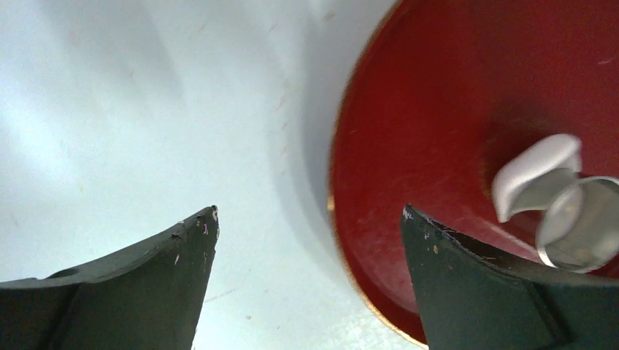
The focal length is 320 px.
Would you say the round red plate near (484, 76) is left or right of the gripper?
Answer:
right
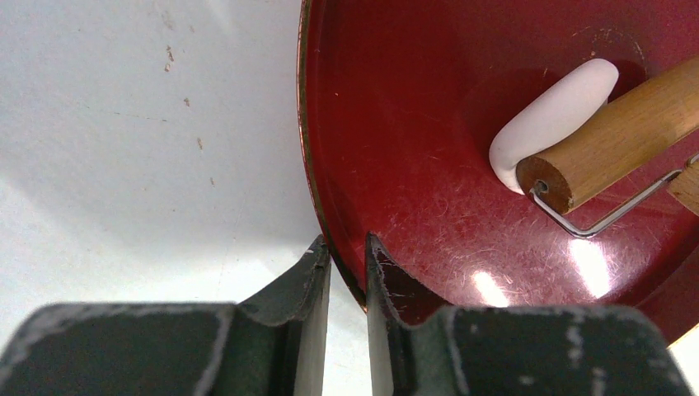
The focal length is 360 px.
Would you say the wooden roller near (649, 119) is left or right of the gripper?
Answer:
right
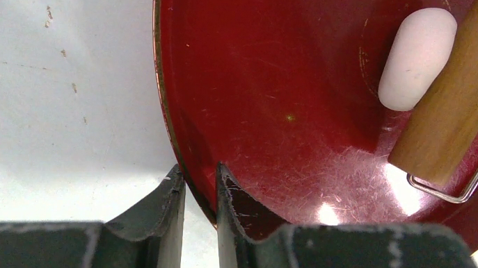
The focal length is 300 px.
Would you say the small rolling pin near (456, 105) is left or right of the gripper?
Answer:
right
